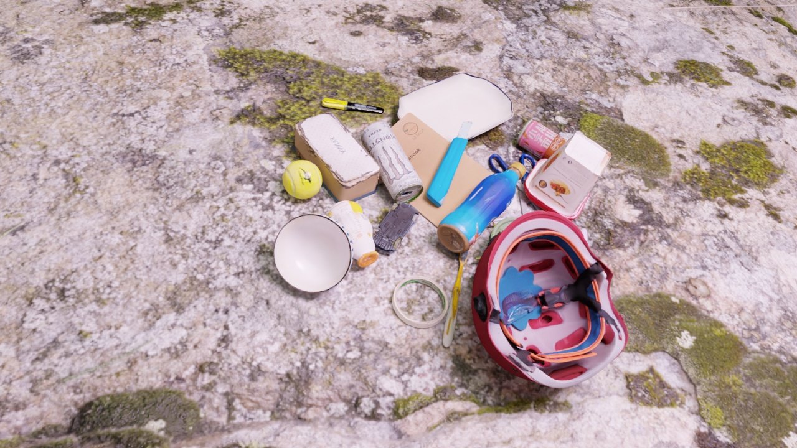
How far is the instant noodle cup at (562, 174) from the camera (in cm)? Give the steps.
Opposite edges: (589, 138), (543, 209)
Physical size across the line of sight ~ 15.4 cm
Apparent size = sqrt((589 - 543)**2 + (209 - 138)**2) = 85 px
Focal length ~ 570 px
Depth = focal length * physical size / apparent size = 570 * 15.4 / 85 = 103.3 cm
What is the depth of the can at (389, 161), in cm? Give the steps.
Opposite edges: (369, 125), (412, 200)
Physical size across the line of sight ~ 15.2 cm
Apparent size = sqrt((412 - 369)**2 + (200 - 125)**2) = 86 px
Depth = focal length * physical size / apparent size = 570 * 15.2 / 86 = 100.7 cm
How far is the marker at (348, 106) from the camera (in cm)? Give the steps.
Opposite edges: (320, 102), (384, 111)
Physical size across the line of sight ~ 12.7 cm
Apparent size = sqrt((384 - 320)**2 + (111 - 102)**2) = 65 px
Depth = focal length * physical size / apparent size = 570 * 12.7 / 65 = 111.4 cm
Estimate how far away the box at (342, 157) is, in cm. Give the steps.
Opposite edges: (306, 118), (367, 195)
Physical size across the line of sight ~ 17.2 cm
Apparent size = sqrt((367 - 306)**2 + (195 - 118)**2) = 98 px
Depth = focal length * physical size / apparent size = 570 * 17.2 / 98 = 100.0 cm
